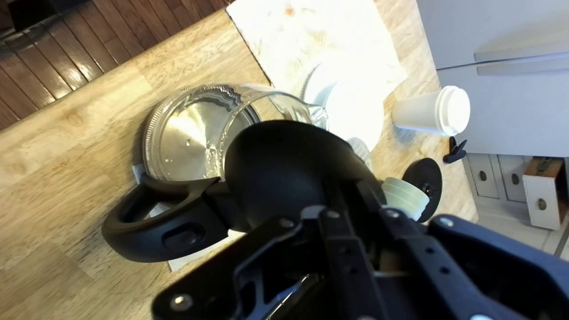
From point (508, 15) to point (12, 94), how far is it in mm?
1650

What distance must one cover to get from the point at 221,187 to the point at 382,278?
16.5 centimetres

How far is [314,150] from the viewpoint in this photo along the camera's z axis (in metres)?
0.179

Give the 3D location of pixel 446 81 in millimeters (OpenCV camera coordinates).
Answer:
(727, -371, 1488)

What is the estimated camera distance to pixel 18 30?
0.962 meters

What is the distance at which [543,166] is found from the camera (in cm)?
163.8

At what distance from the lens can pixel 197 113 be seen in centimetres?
37.8

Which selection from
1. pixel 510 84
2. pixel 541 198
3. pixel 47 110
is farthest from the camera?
pixel 541 198

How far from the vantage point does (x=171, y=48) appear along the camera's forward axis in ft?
1.281

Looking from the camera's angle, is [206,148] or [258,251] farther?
[206,148]

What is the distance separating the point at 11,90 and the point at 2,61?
0.084m

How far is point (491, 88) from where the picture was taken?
1.371m

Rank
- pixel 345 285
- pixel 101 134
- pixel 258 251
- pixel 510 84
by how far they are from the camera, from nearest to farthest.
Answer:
pixel 345 285 < pixel 258 251 < pixel 101 134 < pixel 510 84

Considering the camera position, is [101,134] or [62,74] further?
[62,74]

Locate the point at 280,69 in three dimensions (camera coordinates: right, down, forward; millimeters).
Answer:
(-9, -138, 485)

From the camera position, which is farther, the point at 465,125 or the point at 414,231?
the point at 465,125

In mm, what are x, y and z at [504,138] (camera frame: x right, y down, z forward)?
(986, -108, 1479)

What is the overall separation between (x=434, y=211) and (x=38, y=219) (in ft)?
2.431

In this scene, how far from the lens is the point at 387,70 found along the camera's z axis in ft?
2.065

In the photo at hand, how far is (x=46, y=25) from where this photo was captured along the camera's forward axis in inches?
40.86

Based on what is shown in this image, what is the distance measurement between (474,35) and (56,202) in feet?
4.729

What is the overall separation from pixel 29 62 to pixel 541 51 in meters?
1.701

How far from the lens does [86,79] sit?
43.83 inches
